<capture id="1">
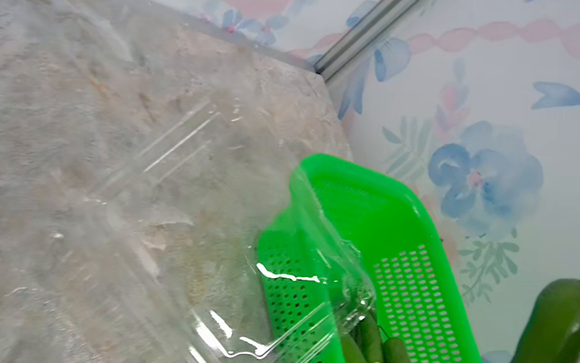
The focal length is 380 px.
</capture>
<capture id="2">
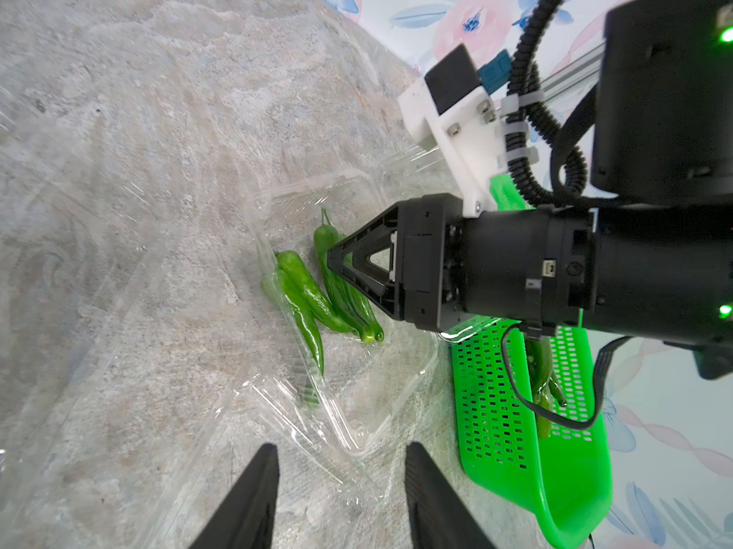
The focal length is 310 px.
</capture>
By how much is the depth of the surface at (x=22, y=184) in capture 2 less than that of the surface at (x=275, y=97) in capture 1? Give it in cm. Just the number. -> 39.9
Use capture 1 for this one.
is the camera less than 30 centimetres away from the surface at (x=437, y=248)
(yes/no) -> No.
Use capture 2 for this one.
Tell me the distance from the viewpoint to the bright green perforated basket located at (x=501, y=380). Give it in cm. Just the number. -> 32.8
